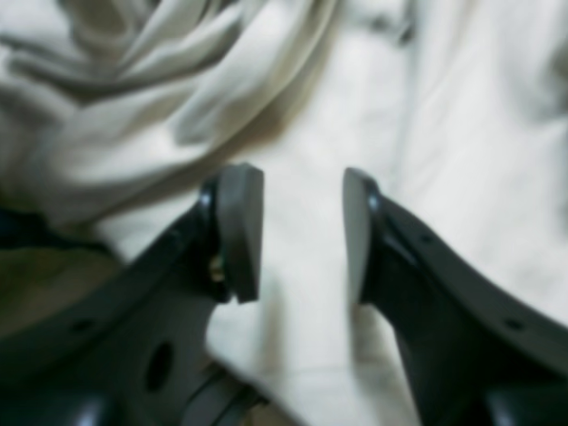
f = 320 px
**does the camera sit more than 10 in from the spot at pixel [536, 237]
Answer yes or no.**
no

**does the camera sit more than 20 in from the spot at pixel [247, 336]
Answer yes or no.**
no

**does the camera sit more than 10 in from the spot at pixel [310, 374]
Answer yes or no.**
no

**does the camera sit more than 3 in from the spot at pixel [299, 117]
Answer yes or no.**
yes

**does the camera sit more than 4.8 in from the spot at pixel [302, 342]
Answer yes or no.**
yes

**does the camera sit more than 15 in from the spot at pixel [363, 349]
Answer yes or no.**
no

